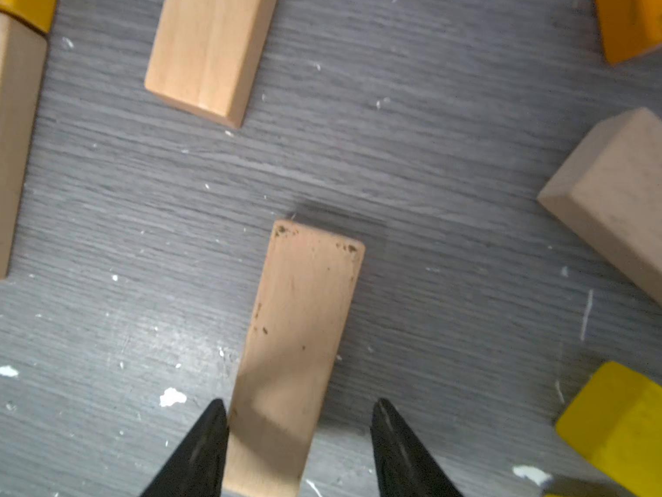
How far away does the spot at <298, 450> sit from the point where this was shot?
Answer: 0.087 m
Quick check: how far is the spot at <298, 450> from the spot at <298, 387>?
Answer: 0.018 m
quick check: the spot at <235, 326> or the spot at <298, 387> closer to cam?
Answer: the spot at <298, 387>
